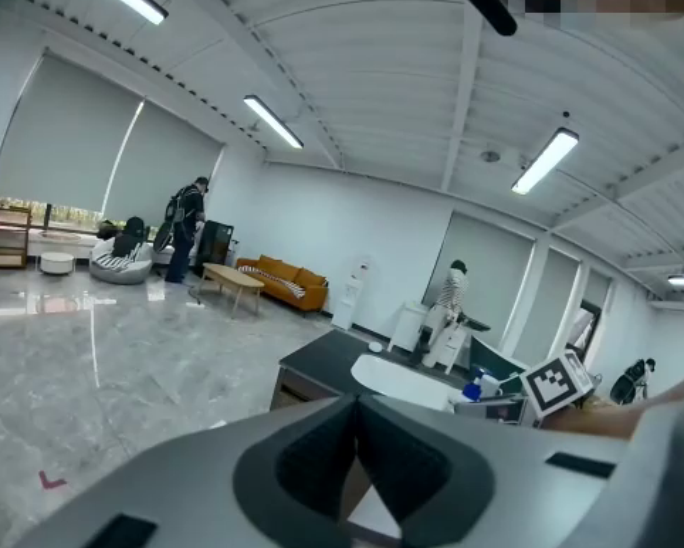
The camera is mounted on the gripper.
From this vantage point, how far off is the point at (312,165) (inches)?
158.7 inches from the camera.
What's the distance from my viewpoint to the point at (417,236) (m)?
The camera is 3.453 meters from the point at (417,236).
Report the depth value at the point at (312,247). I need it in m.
Around 4.028 meters.
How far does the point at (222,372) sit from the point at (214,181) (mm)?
Roughly 3802 millimeters.
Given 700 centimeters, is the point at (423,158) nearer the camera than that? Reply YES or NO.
YES
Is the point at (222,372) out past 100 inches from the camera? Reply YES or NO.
NO
